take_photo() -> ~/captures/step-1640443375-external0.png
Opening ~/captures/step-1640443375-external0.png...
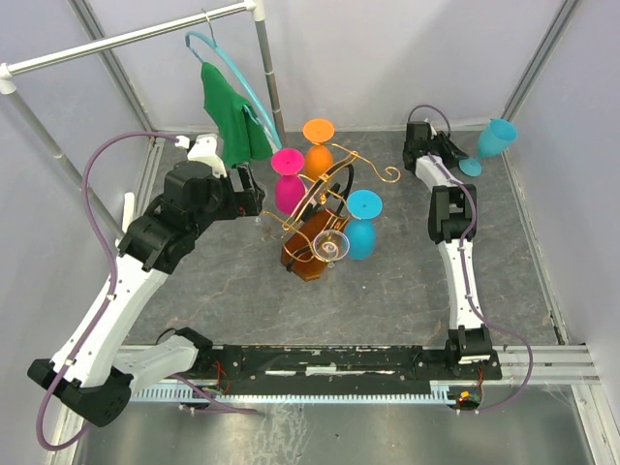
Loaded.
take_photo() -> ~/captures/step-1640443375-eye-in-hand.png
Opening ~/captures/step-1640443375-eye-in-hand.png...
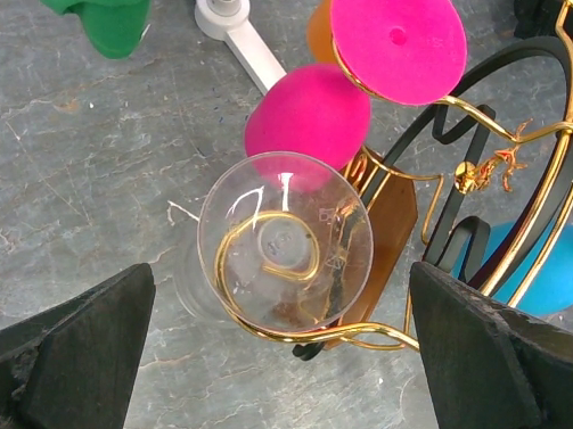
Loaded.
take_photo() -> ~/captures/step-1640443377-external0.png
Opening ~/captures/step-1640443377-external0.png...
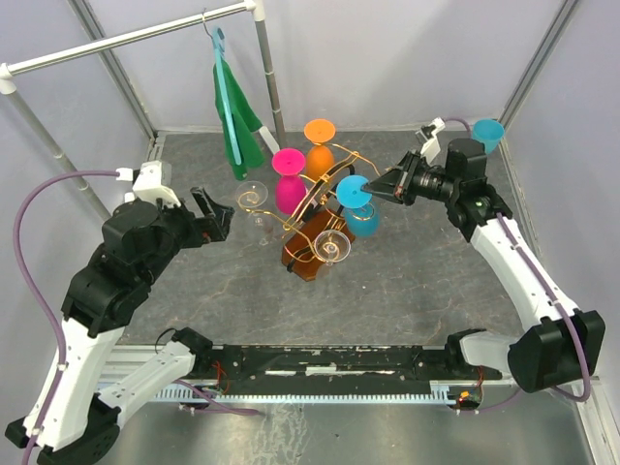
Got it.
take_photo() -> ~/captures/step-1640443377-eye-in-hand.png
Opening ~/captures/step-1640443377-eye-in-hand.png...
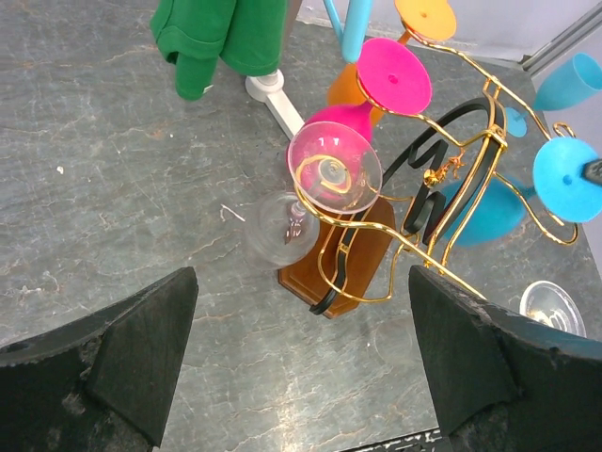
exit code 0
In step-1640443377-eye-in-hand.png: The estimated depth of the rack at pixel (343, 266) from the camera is 47 cm.
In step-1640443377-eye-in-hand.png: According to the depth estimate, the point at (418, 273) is 14 cm from the camera.
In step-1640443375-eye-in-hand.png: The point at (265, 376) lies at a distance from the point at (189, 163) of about 22 cm.
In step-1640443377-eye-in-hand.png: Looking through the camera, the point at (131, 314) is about 9 cm away.
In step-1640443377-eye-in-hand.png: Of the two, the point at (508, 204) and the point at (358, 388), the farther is the point at (358, 388).
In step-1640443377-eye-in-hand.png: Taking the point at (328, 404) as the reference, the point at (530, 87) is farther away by 40 cm.
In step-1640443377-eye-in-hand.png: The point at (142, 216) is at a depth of 47 cm.
